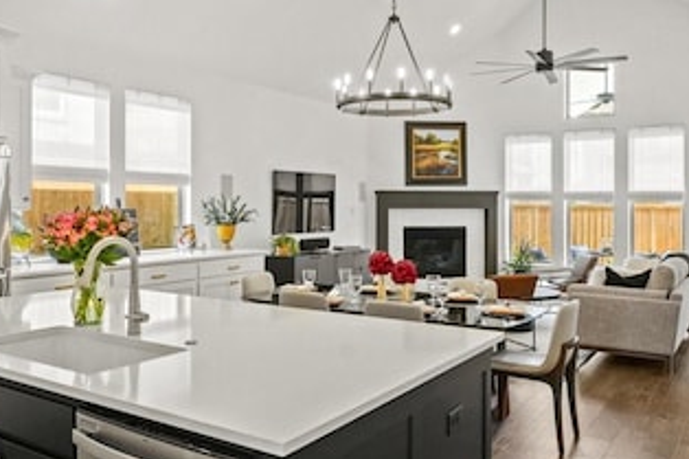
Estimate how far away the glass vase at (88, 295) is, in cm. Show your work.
Edge pixels: (96, 265), (98, 324)
Real size ≈ 22.0 cm
Size in the image = √((98 − 96)² + (324 − 265)²) = 59 px
Focal length ≈ 670 px
Distance = focal length × real size / size in the image = 670 × 22.0 / 59 = 249.8 cm
